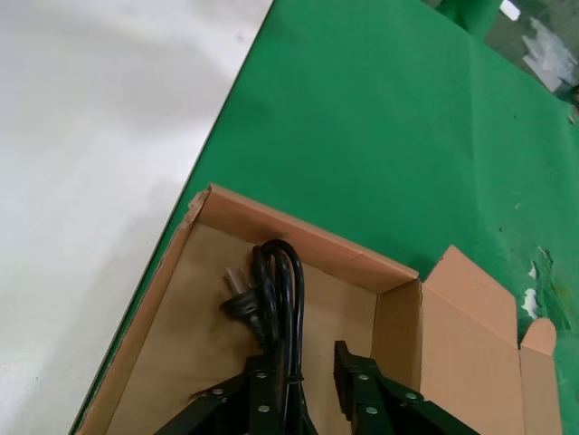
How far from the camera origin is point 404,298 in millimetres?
281

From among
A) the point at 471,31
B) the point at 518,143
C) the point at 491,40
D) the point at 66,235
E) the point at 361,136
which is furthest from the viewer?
the point at 491,40

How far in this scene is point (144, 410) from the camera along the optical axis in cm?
21.0

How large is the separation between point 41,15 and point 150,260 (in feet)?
0.705

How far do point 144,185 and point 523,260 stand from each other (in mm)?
418

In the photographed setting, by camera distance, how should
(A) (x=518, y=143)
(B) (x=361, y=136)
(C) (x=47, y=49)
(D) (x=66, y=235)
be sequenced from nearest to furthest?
(D) (x=66, y=235) → (C) (x=47, y=49) → (B) (x=361, y=136) → (A) (x=518, y=143)

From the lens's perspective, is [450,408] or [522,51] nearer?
[450,408]

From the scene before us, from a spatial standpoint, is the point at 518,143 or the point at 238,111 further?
the point at 518,143

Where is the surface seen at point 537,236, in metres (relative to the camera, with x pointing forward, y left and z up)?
(0.442, -0.311, -0.020)

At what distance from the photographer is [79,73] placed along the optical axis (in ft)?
0.893

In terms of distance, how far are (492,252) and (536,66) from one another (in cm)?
253.7

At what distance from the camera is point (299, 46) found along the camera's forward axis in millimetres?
394

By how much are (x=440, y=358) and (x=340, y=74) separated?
12.17 inches

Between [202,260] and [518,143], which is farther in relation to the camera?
[518,143]

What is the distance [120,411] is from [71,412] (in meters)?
0.026

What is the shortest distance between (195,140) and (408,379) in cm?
24.5

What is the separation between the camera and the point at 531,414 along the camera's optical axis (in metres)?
0.333

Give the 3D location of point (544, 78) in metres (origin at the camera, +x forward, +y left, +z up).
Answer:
(2.264, -1.633, 0.914)

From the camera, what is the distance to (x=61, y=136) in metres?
0.249

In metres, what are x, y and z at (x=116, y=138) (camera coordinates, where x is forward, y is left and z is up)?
(0.267, 0.133, 0.062)

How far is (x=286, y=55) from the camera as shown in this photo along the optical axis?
1.246ft

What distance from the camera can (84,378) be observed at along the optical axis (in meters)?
0.205

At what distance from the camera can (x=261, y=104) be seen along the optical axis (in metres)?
0.341
